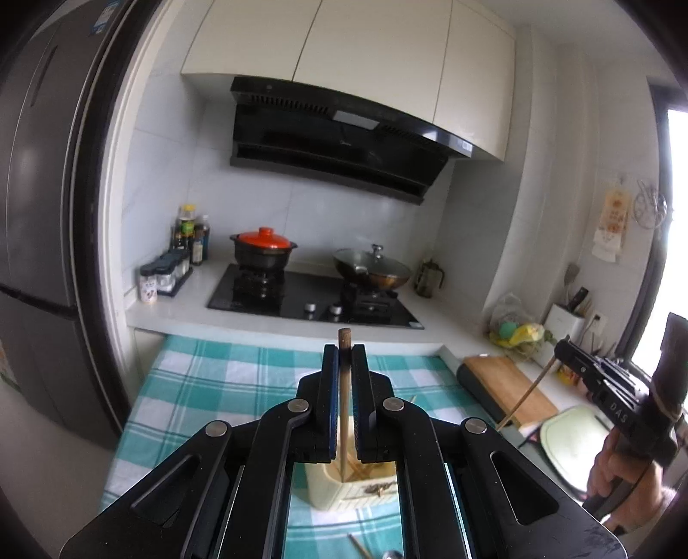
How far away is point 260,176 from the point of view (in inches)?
42.16

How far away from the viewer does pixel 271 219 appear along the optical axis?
1.15 metres

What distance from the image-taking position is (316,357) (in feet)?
2.39

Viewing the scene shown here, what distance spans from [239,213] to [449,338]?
3.341 feet

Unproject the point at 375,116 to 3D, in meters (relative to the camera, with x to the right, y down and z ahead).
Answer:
(0.110, -0.551, 0.742)

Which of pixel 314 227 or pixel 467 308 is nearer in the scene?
pixel 467 308

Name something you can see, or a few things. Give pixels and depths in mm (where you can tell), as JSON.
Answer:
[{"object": "red-lidded pot", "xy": [262, 249], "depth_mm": 848}, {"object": "loose chopstick", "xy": [360, 547]}, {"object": "spoon", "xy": [389, 554]}, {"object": "checked tablecloth", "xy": [215, 386], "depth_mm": 532}, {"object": "fridge", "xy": [38, 258]}, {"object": "wooden chopstick", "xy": [344, 408]}]

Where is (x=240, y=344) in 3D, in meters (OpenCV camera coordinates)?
(-0.283, 0.165, 0.690)

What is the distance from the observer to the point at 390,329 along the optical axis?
89.5 centimetres

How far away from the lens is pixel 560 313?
2.520ft

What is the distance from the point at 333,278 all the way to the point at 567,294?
106.8cm

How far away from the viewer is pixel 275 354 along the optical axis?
0.70 metres

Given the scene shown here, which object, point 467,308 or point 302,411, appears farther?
point 467,308

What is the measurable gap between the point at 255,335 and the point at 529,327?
92.5cm

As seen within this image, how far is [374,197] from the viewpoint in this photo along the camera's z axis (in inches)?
47.97

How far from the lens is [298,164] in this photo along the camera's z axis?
1001 mm

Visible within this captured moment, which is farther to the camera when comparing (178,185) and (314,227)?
(314,227)

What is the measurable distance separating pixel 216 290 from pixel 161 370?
37.6 centimetres
